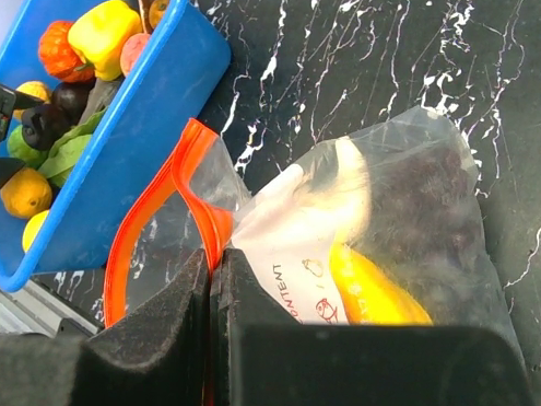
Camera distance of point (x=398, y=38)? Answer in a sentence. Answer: It's roughly 0.439 m from the lens.
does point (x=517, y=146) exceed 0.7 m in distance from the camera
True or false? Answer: False.
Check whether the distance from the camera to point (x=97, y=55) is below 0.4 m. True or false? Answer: False.
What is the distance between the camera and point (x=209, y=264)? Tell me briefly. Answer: Around 0.136 m.
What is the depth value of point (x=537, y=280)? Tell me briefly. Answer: 0.345 m or so.
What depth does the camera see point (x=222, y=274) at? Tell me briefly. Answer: Roughly 0.124 m.
